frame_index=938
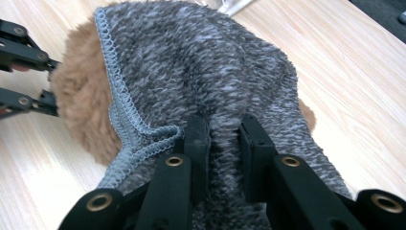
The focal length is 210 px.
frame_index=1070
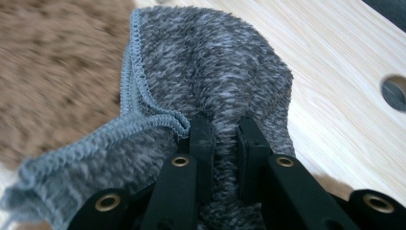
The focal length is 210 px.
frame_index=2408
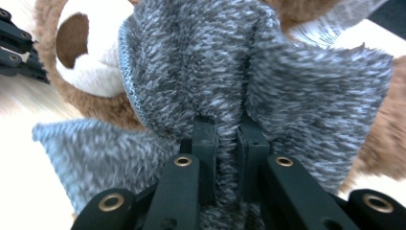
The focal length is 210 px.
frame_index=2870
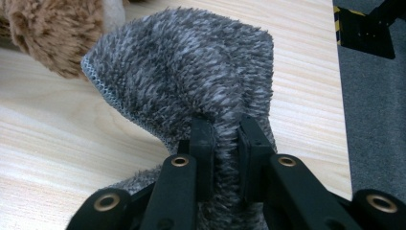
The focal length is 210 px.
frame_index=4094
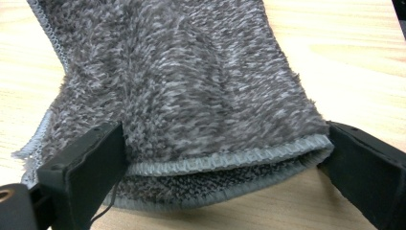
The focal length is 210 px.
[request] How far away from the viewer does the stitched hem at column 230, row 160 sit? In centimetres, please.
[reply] ~6.3 cm.
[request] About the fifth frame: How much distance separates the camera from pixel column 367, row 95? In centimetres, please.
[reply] ~11.4 cm.
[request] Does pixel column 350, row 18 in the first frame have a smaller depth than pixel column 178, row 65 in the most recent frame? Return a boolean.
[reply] False
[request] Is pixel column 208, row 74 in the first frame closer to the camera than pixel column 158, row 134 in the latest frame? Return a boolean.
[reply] False
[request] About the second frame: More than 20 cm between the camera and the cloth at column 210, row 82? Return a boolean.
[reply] False
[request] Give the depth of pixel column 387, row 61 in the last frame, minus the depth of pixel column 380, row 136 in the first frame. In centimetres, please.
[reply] -12.4 cm.
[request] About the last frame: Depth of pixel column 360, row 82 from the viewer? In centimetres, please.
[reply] ~11.9 cm.
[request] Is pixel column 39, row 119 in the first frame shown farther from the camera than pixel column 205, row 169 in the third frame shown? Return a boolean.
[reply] True
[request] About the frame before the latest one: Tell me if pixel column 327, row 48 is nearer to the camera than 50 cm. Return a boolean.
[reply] True
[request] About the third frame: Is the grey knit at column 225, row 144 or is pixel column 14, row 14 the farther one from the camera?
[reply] Pixel column 14, row 14.
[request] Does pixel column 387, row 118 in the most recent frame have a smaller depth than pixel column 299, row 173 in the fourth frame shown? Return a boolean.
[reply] False
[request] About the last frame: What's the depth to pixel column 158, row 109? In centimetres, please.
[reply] ~6.8 cm.
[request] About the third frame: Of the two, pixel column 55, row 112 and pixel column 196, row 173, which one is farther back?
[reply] Pixel column 55, row 112.
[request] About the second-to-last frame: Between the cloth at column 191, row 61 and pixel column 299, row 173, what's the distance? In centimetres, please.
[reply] ~5.5 cm.
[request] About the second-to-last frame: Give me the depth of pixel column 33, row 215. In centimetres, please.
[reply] ~14.1 cm.
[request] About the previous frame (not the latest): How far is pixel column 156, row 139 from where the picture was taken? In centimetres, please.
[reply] ~17.2 cm.
